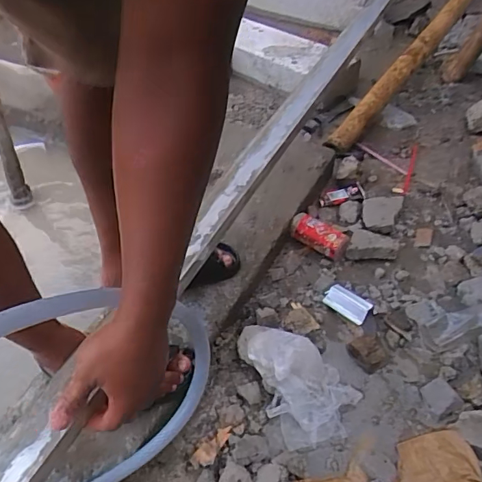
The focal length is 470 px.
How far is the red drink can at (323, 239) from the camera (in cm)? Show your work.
Endpoints: (292, 219), (345, 250)
Physical span ≈ 12.8 cm
Apparent span = √((345 - 292)² + (250 - 219)²) = 61 px
Distance from the camera = focal length · physical span / apparent span = 470 · 12.8 / 61 = 98.6 cm
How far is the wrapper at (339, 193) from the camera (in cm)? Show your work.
Endpoints: (318, 201), (364, 191)
Physical span ≈ 11.3 cm
Apparent span = √((364 - 318)² + (201 - 191)²) = 47 px
Distance from the camera = focal length · physical span / apparent span = 470 · 11.3 / 47 = 113.0 cm
